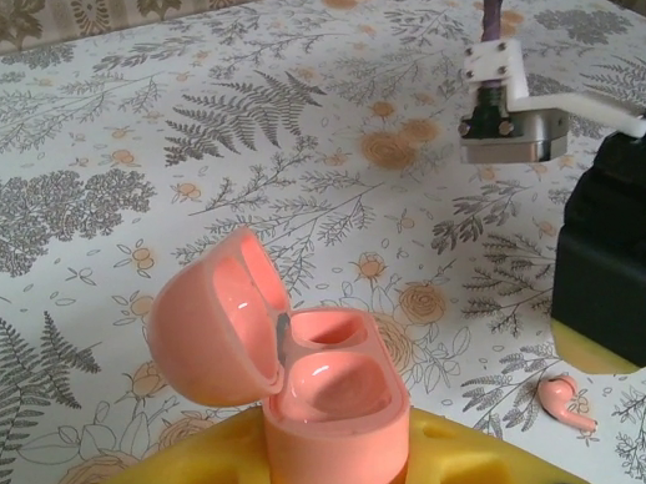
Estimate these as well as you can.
Need depth of the earbud at pixel 564,401 from the camera. Answer: Maybe 245 mm.
Is the separation between point 390,41 and the camera under 300 mm? Return a boolean. Answer: False
Estimate the depth separation of point 510,179 relative to the salmon-pink charging case at pixel 331,457. Answer: Point 510,179 is 309 mm farther back.
Could you estimate how far point 393,43 is from the camera? Answer: 500 mm, roughly.
